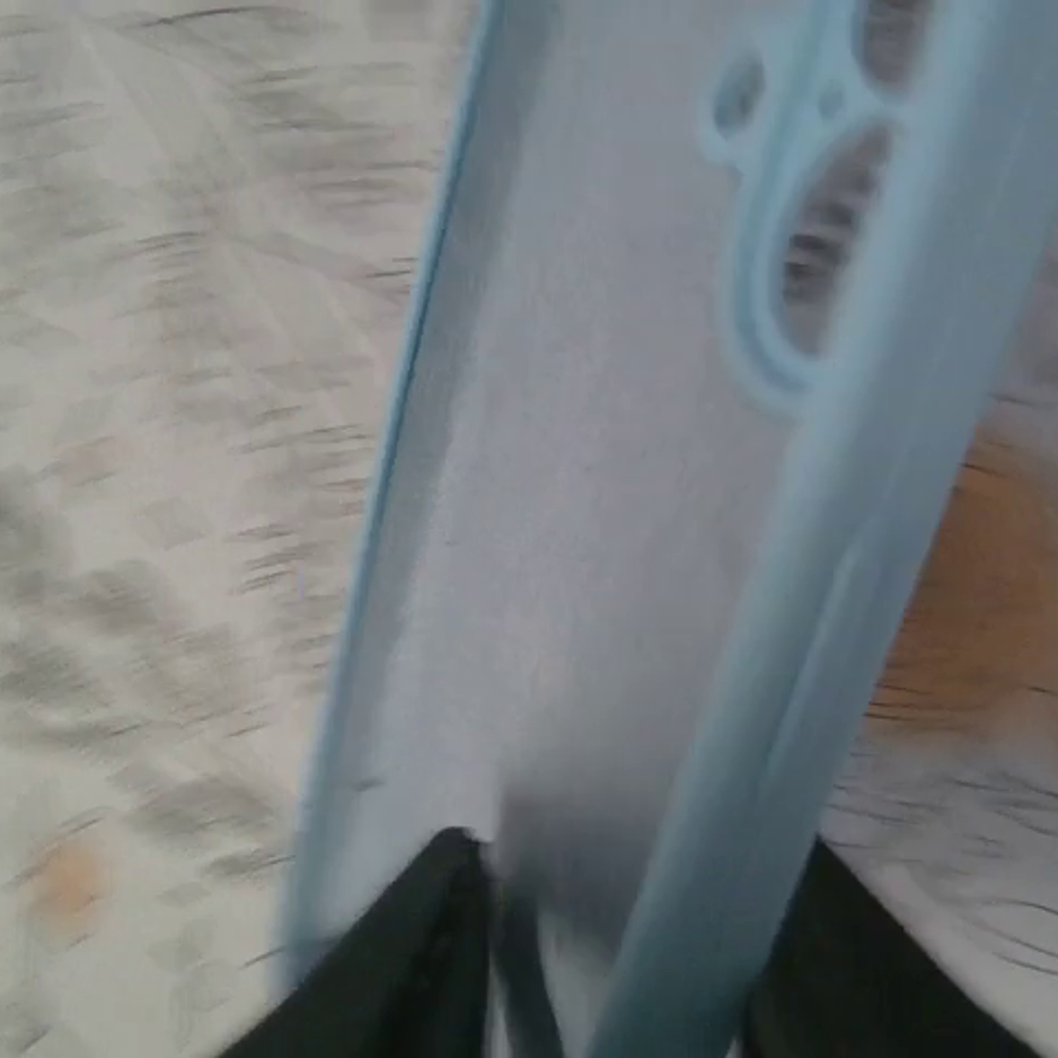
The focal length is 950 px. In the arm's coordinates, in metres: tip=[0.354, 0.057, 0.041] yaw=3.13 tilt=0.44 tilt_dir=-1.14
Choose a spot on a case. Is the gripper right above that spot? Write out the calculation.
Case: pixel (620, 444)
Where the gripper would land: (678, 780)
Error right in the picture: about -0.005 m
Error up in the picture: about 0.044 m
Picture right, in the arm's axes = (cos(yaw), sin(yaw)) = (cos(3.13), sin(3.13)) = (-1.000, 0.012)
Picture up, in the arm's axes = (-sin(yaw), cos(yaw)) = (-0.012, -1.000)
Move = error right * picture right + error up * picture up = -0.005 * (-1.000, 0.012) + 0.044 * (-0.012, -1.000) = (0.004, -0.044) m
Goal = tip + move = (0.354, 0.057) + (0.004, -0.044) = (0.358, 0.013) m
Distance to move = sqrt(0.004^2 + (-0.044)^2) = 0.044 m
Lined up (within 0.02 m)? 0.044 >= 0.02, so no
